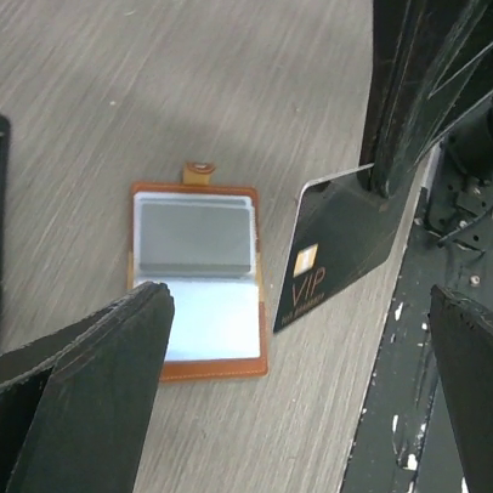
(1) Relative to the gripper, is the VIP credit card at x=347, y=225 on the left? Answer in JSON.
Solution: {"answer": false}
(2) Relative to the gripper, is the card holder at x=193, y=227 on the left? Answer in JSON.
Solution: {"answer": true}
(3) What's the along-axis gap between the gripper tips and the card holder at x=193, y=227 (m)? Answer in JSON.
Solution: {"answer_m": 0.167}
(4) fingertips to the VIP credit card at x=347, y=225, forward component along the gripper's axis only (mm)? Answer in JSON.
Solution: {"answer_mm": 29}
